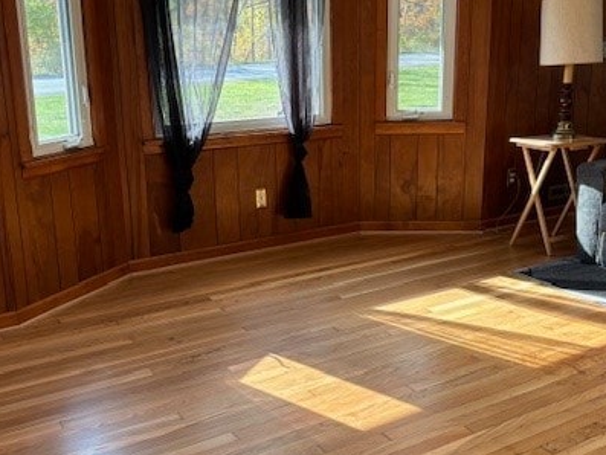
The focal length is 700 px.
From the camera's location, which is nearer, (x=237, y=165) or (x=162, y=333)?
(x=162, y=333)

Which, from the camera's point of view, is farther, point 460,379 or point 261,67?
point 261,67

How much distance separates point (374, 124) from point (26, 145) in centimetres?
219

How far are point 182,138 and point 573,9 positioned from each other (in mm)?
2407

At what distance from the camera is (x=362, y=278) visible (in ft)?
13.0

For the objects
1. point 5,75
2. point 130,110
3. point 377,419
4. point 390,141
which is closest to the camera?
point 377,419

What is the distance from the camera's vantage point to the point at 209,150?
13.7 feet

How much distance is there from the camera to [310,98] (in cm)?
437

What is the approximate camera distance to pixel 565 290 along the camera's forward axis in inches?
145

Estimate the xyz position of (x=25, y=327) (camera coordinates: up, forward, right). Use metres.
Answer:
(-0.47, 3.41, -1.31)

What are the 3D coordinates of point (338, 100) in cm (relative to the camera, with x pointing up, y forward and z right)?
(83, 454, 23)

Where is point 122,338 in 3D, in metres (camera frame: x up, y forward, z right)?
(-0.51, 3.27, -0.82)

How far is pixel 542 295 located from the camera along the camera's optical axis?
11.9 ft

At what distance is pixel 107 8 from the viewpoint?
3.75m

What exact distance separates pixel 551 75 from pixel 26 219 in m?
3.45

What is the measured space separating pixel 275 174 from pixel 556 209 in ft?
6.92

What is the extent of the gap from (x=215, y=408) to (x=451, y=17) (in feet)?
9.86

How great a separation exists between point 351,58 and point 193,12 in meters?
1.10

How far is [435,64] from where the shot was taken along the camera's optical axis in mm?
4566

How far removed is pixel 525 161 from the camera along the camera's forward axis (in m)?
4.49

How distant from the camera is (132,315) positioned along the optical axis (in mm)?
3534

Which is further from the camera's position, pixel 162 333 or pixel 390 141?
pixel 390 141

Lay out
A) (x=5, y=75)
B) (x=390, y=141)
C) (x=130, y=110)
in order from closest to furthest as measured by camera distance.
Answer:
(x=5, y=75)
(x=130, y=110)
(x=390, y=141)
